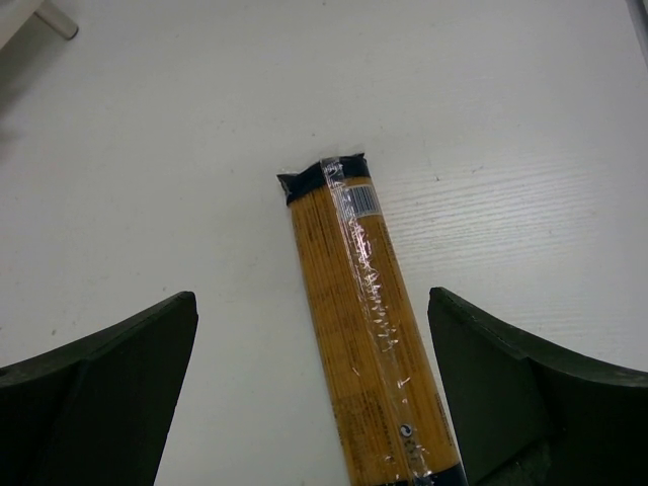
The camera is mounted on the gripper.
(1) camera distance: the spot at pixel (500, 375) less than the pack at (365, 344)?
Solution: Yes.
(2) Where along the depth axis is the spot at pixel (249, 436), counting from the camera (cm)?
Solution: Approximately 32.7cm.
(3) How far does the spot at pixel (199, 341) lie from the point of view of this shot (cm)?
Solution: Approximately 35.7cm.
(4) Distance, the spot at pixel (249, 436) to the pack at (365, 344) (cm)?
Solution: Approximately 13.0cm.
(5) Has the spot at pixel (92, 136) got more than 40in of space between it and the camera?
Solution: No.
